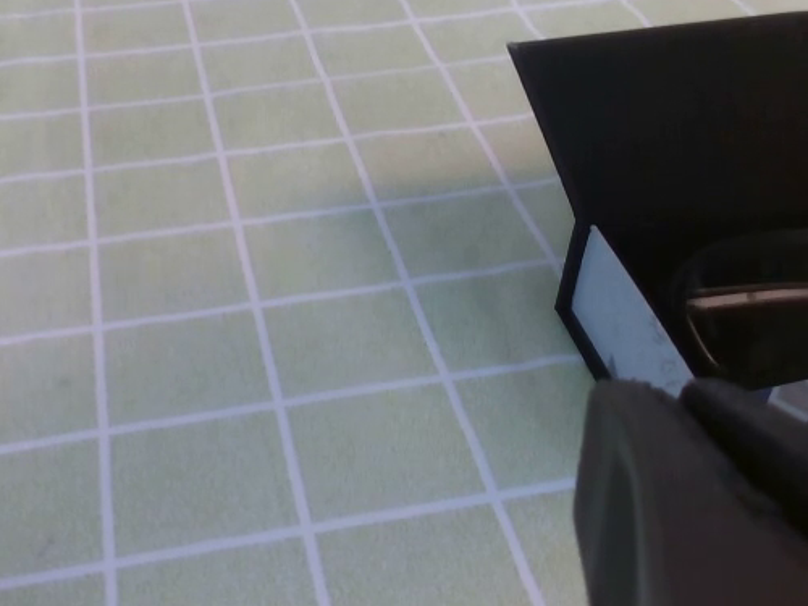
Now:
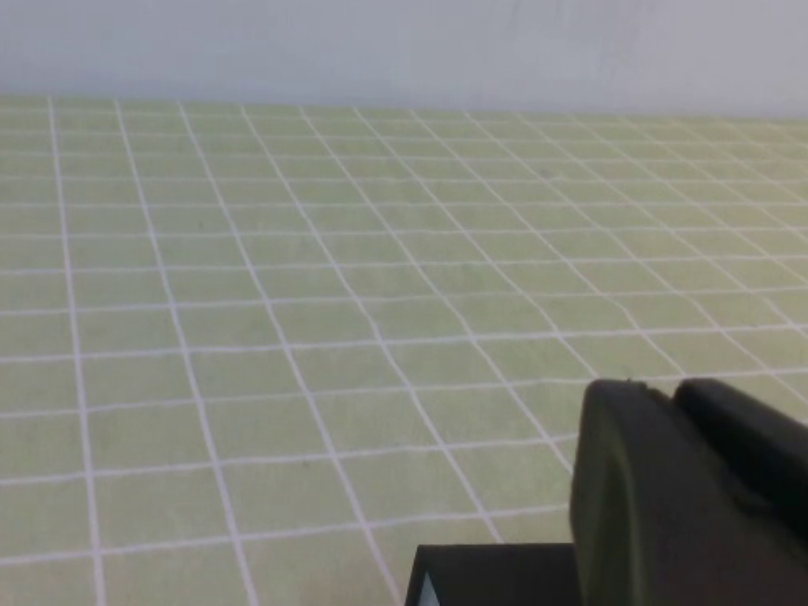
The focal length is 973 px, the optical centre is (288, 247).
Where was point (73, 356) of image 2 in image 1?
[191, 45]
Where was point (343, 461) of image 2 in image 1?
[482, 128]
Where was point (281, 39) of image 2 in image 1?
out of view
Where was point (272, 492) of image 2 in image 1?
[409, 161]
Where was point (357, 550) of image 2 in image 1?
[503, 210]
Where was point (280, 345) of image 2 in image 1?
[407, 19]
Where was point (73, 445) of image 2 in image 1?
[201, 128]
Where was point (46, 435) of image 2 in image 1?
[173, 120]
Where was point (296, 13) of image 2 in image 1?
out of view
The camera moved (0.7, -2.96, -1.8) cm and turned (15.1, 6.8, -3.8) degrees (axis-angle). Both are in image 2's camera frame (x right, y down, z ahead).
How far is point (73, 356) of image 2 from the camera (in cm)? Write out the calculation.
Same point in image 1: (191, 45)
Lens distortion: small
Corrected for the turn = (191, 45) rotated by (-15.1, -6.8, 3.8) degrees = (80, 293)
Disparity in y = 293 − 356 = -63 px
Pixels from centre = 293 − 247 = 46 px
Depth = (focal length × move down − pixels from centre × move ahead) / disparity = (973 × (-2.96) − 46 × (-1.8)) / (-63) = (-2880.08 − (-82.8)) / (-63) = -2797.28 / (-63) = 44.4 cm
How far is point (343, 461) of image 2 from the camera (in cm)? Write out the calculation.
Same point in image 1: (482, 128)
Lens distortion: small
Corrected for the turn = (482, 128) rotated by (-15.1, -6.8, 3.8) degrees = (363, 395)
Disparity in y = 395 − 461 = -66 px
Pixels from centre = 395 − 247 = 148 px
Depth = (focal length × move down − pixels from centre × move ahead) / disparity = (973 × (-2.96) − 148 × (-1.8)) / (-66) = (-2880.08 − (-266.4)) / (-66) = -2613.68 / (-66) = 39.6 cm
